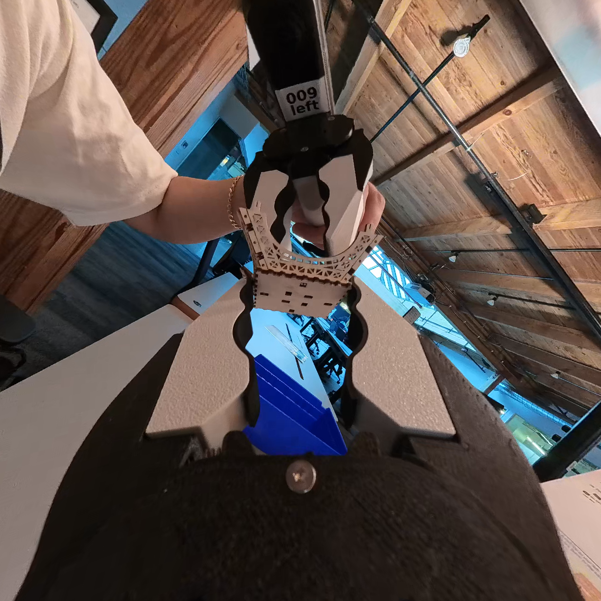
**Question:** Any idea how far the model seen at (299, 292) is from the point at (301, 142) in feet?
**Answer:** Around 0.4 feet, point to point.

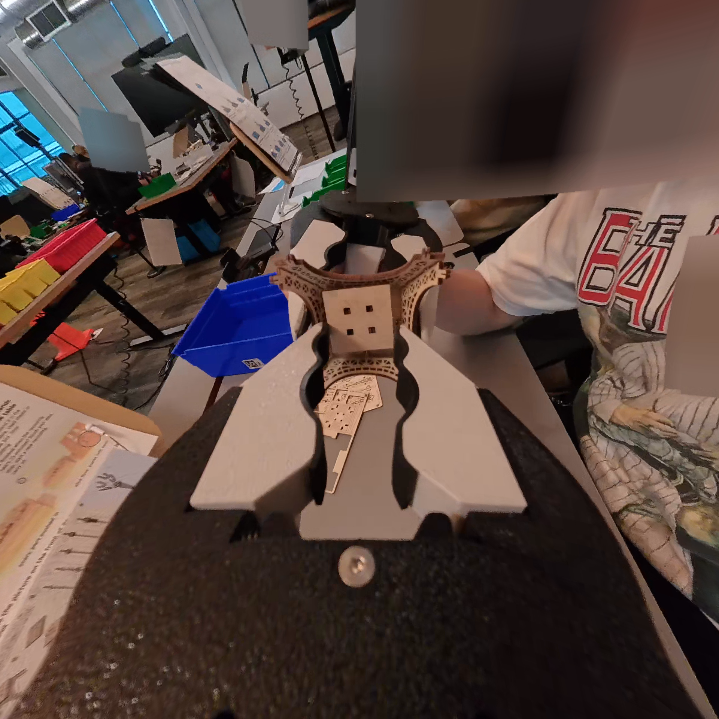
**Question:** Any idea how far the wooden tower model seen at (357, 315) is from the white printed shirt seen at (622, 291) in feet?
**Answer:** Around 1.0 feet, point to point.

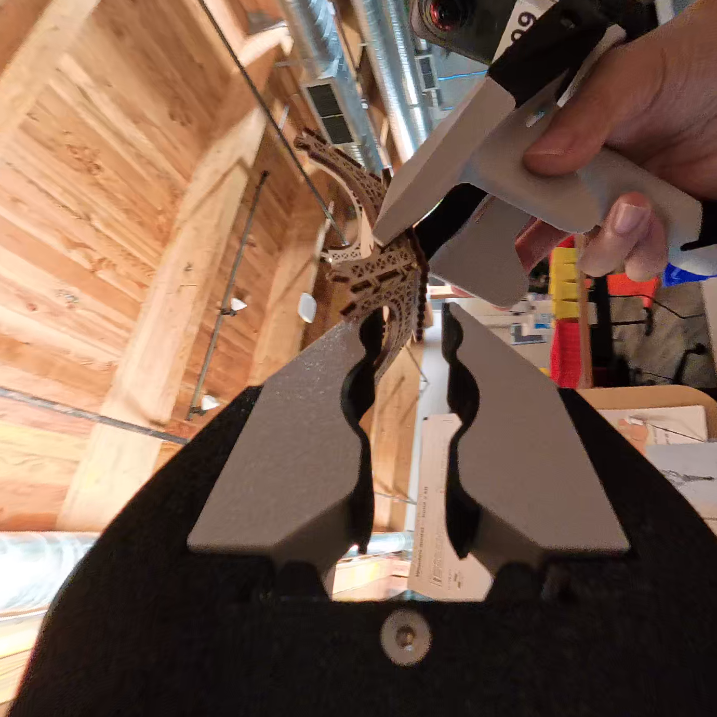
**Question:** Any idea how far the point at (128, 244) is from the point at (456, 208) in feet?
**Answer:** Around 10.3 feet, point to point.

